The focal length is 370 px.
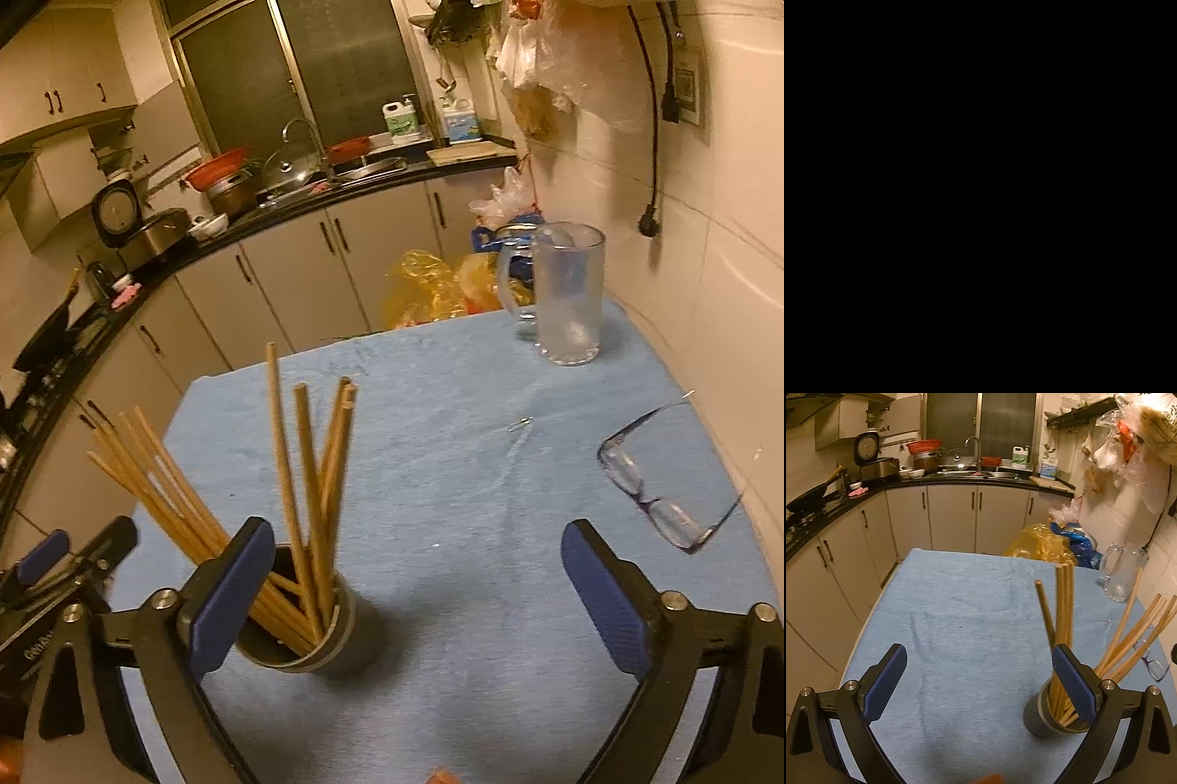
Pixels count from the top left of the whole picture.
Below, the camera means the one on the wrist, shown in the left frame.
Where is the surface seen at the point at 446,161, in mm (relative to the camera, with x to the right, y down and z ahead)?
(167, -777, 1061)

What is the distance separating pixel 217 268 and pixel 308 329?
48.5cm

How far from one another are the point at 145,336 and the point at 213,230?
50.2cm

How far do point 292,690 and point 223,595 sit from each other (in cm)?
23.9

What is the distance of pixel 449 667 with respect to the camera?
21.1 cm

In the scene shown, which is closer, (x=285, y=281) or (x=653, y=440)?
(x=653, y=440)

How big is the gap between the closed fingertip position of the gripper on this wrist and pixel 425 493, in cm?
20.7

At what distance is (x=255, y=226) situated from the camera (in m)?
1.251

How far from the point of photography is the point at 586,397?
0.354m

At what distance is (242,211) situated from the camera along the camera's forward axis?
147.9cm

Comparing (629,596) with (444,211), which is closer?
(629,596)

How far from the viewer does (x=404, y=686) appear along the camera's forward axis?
0.207 meters

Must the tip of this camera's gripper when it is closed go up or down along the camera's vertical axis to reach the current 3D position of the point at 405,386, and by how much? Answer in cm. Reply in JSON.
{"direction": "up", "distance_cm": 5.2}

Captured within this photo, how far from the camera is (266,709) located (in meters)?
0.205

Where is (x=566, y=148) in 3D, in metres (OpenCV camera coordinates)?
(0.398, -0.592, 0.668)

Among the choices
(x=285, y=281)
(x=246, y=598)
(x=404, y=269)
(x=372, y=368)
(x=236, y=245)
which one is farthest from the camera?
(x=285, y=281)

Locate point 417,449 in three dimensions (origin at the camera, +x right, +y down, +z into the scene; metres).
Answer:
(0.025, 0.057, 0.366)

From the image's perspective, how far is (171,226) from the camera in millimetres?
1252

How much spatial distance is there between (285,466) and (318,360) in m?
0.363

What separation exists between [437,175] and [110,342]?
1.240 metres

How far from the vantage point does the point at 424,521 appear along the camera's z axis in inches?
12.06

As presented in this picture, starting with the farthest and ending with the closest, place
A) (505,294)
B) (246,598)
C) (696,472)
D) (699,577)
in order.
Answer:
(505,294)
(696,472)
(699,577)
(246,598)

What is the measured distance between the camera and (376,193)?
46.33 inches

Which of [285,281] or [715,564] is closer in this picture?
[715,564]

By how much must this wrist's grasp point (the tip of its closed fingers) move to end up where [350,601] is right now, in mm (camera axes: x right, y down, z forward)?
(-37, 77, 66)

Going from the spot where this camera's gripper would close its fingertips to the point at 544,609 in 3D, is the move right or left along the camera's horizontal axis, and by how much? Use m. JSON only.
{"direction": "right", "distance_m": 0.101}

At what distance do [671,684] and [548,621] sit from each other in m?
0.221
